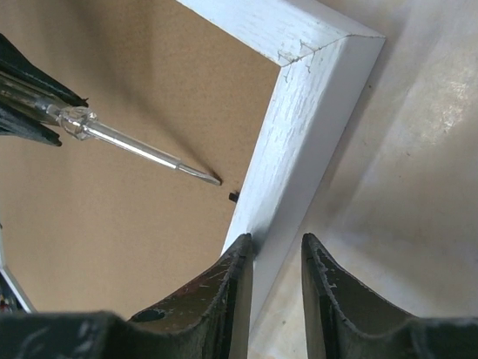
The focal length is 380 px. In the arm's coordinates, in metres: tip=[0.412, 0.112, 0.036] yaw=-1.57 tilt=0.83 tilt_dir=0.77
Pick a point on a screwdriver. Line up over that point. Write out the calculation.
Screwdriver: at (12, 91)
Going straight down, the gripper lands at: (278, 241)
Offset right in the image: about -0.108 m
Offset up in the image: about 0.055 m
Image right, in the arm's axes = (cos(yaw), sin(yaw)) = (cos(-1.57), sin(-1.57)) = (0.001, -1.000)
Image up, in the arm's axes = (-sin(yaw), cos(yaw)) = (1.000, 0.001)
Move = offset right * image right + offset up * image up = -0.108 * (0.001, -1.000) + 0.055 * (1.000, 0.001) = (0.055, 0.108) m
New position = tip + move = (0.412, 0.112) + (0.055, 0.108) = (0.467, 0.220) m
Distance to move = sqrt(0.055^2 + 0.108^2) = 0.121 m
Lined up before the move (within 0.02 m)? 0.121 >= 0.02, so no
